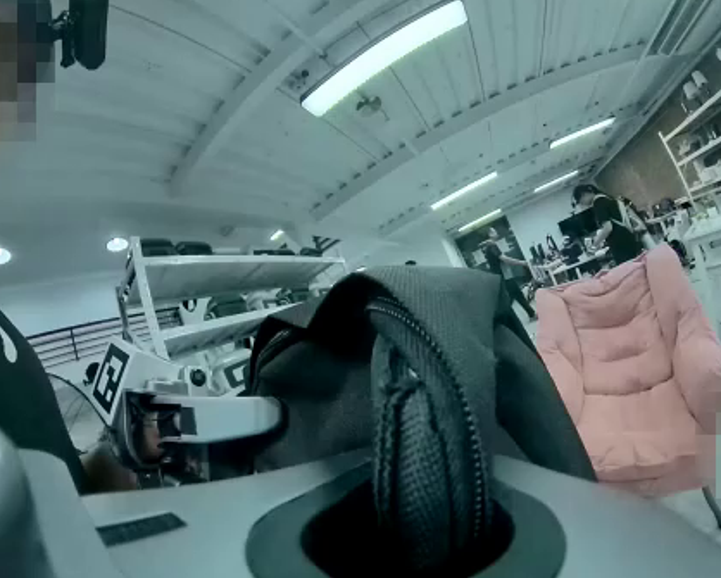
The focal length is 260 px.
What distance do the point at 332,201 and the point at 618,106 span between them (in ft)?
17.254

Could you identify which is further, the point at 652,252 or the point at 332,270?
the point at 332,270

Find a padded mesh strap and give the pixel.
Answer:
[421, 430]

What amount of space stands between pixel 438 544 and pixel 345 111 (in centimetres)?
287.5

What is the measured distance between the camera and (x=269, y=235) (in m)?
3.385

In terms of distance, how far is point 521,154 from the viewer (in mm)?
3979

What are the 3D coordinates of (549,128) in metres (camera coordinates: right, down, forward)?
(2.995, -2.824, 3.326)

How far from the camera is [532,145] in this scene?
3.842m

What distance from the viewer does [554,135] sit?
3.576 meters

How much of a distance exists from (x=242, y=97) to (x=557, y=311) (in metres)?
2.349

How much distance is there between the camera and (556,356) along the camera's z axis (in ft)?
2.754

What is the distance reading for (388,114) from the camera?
251.3 cm

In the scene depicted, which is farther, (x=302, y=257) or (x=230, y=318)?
(x=302, y=257)

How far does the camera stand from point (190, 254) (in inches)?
71.91

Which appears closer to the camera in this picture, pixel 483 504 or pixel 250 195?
pixel 483 504

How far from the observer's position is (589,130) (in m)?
2.848

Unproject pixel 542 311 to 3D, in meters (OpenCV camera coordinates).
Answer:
(0.821, 0.089, 0.997)

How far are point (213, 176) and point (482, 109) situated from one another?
3022 millimetres
